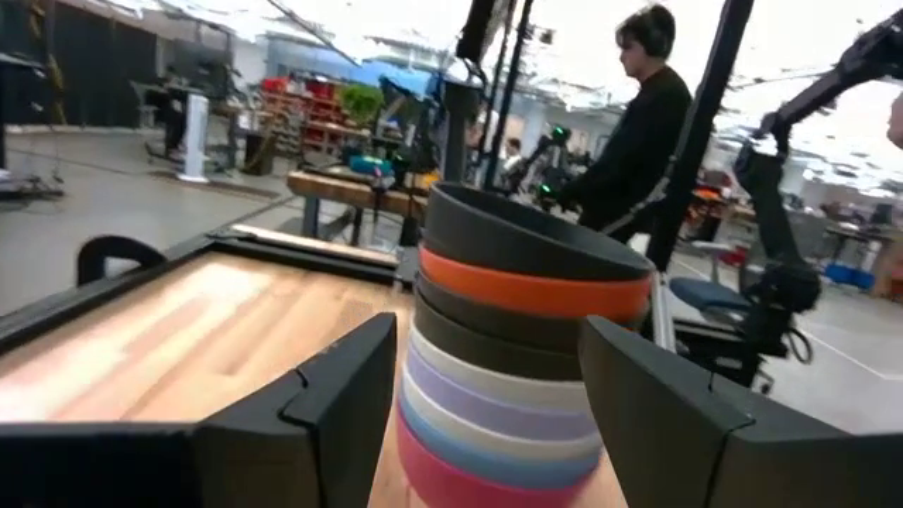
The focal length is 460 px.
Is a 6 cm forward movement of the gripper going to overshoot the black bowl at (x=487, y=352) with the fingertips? No.
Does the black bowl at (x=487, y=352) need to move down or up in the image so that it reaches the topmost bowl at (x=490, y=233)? Up.
